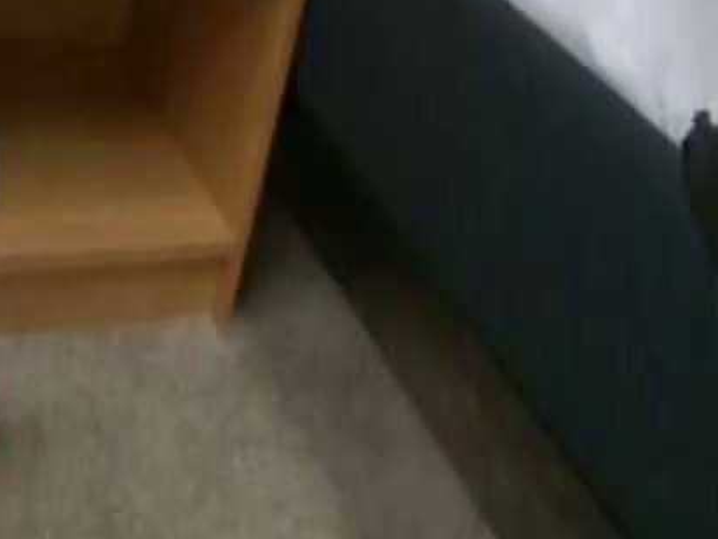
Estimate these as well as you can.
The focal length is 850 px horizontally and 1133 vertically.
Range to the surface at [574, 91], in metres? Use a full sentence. The surface at [574, 91] is at a depth of 0.511 m.
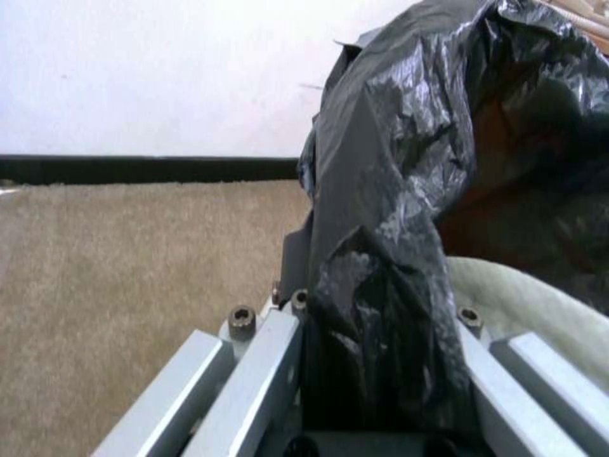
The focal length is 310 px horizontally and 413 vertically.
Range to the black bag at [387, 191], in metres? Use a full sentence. The black bag at [387, 191] is at a depth of 0.083 m.
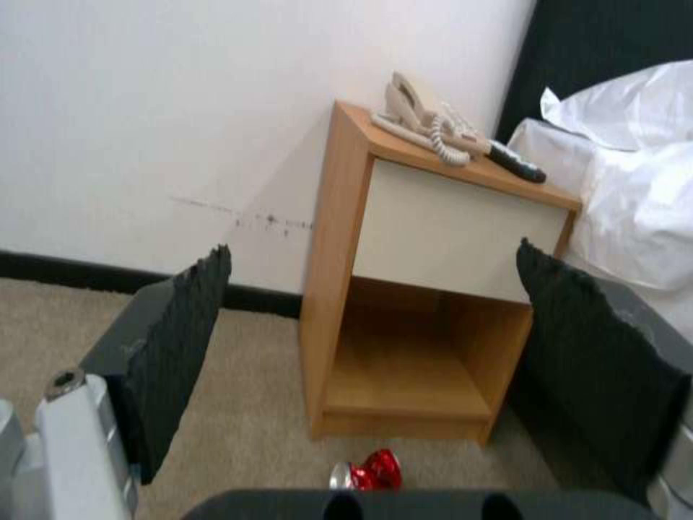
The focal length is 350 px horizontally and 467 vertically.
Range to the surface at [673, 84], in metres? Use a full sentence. The surface at [673, 84] is at a depth of 0.631 m.
